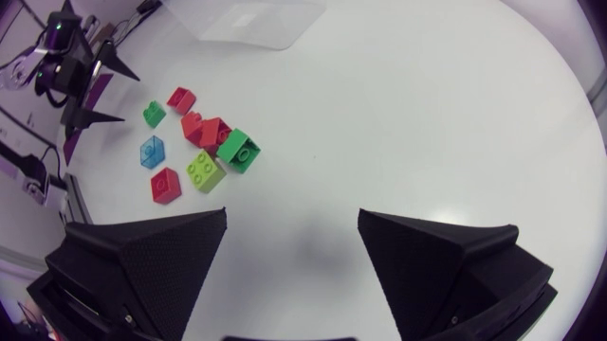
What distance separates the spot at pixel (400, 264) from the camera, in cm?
6 centimetres
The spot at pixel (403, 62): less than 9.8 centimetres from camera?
no
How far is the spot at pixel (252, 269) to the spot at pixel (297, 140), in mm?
132 millimetres
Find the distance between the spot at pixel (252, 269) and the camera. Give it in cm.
18 centimetres
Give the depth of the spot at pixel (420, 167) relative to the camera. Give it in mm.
174 millimetres
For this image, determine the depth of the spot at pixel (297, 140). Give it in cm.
21 centimetres
